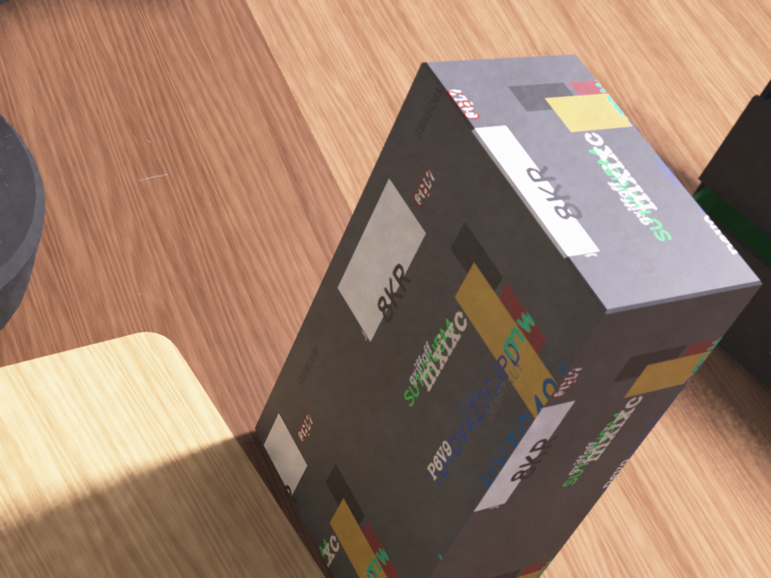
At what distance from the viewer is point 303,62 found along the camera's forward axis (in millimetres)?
2163

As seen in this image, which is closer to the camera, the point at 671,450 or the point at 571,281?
the point at 571,281

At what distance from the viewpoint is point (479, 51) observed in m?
2.356

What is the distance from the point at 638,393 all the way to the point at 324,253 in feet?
0.708

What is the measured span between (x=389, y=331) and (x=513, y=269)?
6.4 cm

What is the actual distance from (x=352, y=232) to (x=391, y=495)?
81mm

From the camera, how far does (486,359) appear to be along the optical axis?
388 millimetres

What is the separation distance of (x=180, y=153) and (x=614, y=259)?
10.94 inches

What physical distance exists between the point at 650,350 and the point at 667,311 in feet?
0.056

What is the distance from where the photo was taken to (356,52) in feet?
7.320

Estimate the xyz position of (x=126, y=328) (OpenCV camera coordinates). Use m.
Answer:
(-0.094, 0.014, 0.518)

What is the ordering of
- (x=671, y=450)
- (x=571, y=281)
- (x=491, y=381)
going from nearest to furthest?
1. (x=571, y=281)
2. (x=491, y=381)
3. (x=671, y=450)

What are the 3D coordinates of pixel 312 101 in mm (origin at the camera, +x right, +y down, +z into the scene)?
(-107, -276, 2103)

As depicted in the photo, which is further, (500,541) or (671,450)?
(671,450)

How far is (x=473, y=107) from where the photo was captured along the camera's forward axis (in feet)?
1.270

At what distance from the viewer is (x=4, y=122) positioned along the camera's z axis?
51.9 cm

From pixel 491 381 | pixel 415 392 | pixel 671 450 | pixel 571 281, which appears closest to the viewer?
pixel 571 281

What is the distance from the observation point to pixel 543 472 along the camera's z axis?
0.405m

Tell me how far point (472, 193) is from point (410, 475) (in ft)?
0.307

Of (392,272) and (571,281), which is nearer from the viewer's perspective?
(571,281)

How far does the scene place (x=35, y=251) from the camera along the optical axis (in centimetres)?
49.5

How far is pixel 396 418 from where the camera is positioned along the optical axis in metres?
0.429

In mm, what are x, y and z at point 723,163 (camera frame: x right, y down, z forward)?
(464, -172, 1956)
